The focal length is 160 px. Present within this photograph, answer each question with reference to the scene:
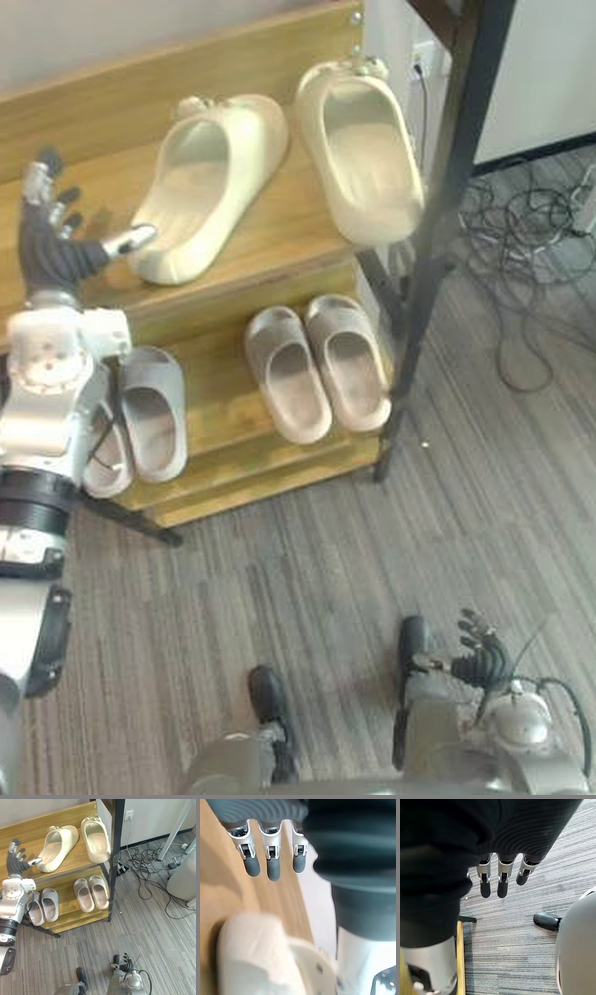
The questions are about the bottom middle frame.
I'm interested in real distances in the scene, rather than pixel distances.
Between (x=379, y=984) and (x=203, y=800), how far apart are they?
0.168 m

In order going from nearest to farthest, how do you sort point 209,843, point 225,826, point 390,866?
point 390,866 → point 225,826 → point 209,843

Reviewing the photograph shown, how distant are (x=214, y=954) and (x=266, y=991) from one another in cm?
4.5

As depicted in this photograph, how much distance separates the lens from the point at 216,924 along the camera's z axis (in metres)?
0.106

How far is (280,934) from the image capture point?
0.130 m

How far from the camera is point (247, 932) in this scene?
4.53 inches

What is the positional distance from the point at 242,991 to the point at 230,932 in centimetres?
3.9

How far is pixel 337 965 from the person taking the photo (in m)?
0.080

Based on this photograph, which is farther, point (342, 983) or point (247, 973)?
point (247, 973)

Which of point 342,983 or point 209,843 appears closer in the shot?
point 342,983

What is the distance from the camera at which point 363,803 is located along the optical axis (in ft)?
0.137

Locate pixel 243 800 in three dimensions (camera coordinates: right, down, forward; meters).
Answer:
(-0.021, -0.038, 0.061)

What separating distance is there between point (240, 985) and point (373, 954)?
0.078 meters

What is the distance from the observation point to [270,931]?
12.4 centimetres

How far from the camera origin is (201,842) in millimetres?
113

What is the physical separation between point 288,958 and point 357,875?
3.81 inches

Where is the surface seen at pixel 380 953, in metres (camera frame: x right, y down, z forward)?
(0.030, 0.021, 0.063)

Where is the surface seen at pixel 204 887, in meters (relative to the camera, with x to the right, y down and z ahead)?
(-0.067, -0.007, 0.107)

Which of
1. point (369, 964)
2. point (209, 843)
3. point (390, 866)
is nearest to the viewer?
point (390, 866)

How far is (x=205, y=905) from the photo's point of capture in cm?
10.4

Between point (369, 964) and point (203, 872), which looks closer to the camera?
point (369, 964)

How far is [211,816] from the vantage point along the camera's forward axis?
0.131m
